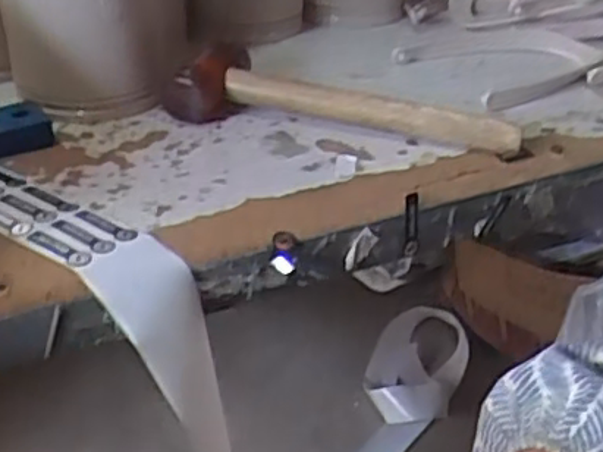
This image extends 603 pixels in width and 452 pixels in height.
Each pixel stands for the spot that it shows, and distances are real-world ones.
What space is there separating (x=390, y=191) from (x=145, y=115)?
23.4cm

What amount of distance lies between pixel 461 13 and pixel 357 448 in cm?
71.4

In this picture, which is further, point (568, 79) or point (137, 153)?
point (568, 79)

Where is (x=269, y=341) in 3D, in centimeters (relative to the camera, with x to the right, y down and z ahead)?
(-5.5, 19.7, 140.0)

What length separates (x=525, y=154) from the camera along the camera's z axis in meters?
0.668

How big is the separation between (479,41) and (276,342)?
69.8 cm

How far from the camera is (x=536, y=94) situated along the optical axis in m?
0.774

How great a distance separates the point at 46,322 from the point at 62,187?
142 millimetres

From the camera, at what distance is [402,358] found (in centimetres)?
152.0

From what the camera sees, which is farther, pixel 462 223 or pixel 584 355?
pixel 462 223

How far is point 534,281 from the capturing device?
1286 mm

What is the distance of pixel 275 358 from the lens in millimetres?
1425

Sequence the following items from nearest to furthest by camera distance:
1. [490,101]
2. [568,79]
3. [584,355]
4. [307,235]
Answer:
[584,355] → [307,235] → [490,101] → [568,79]

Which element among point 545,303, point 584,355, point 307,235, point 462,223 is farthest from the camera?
point 545,303

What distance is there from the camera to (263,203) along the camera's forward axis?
581mm

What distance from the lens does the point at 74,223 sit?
21.84 inches

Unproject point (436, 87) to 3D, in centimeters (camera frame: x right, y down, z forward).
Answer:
(13.6, -13.9, 82.4)

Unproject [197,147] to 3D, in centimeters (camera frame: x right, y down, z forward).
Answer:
(-8.4, -6.3, 66.1)

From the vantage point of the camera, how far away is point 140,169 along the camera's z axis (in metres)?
0.630

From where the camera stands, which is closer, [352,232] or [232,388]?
[352,232]

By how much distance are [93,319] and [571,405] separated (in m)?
0.290

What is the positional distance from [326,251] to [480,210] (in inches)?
5.42

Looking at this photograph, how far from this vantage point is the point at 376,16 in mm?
979
